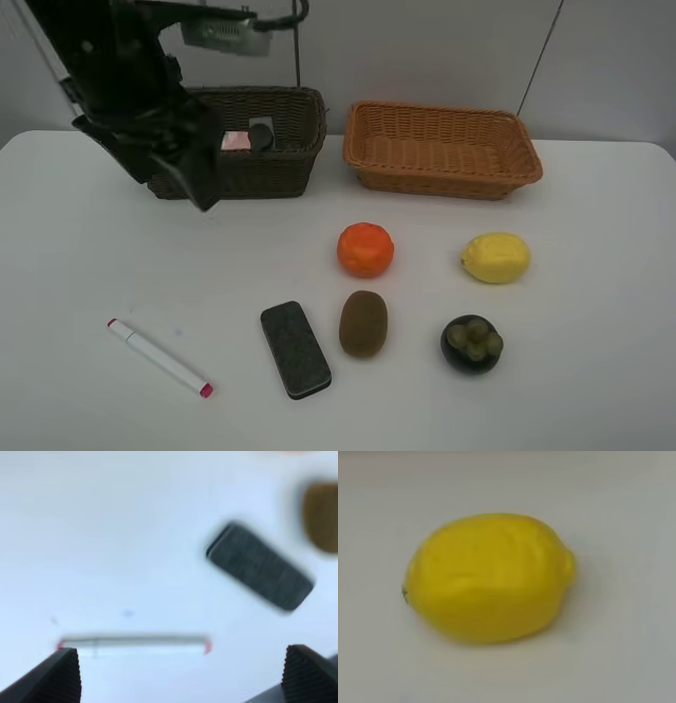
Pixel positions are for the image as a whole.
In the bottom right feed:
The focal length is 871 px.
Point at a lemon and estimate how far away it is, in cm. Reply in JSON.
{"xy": [492, 577], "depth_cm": 42.1}
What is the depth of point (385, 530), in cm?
51.6
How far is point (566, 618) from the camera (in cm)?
45.6
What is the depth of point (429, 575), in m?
0.43
